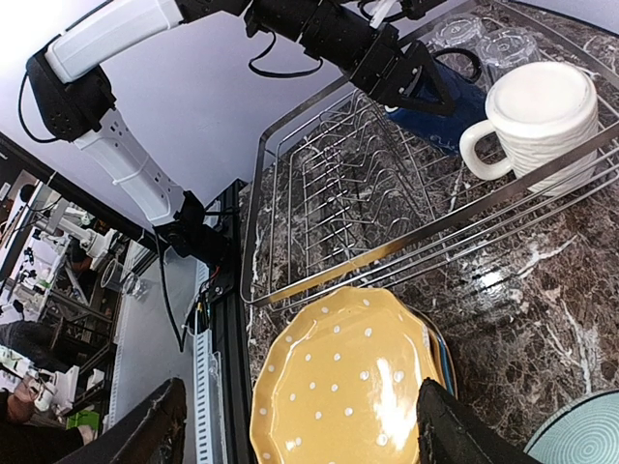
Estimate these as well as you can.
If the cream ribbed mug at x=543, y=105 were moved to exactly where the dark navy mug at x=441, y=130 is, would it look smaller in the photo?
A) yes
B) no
A) yes

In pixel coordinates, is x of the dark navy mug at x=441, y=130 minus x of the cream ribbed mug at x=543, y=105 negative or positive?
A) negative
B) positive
A) negative

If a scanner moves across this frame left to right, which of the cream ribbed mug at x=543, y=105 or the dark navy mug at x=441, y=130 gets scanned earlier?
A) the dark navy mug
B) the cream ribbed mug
A) the dark navy mug

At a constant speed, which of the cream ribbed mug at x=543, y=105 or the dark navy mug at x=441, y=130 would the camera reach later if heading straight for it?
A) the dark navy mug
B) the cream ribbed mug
A) the dark navy mug

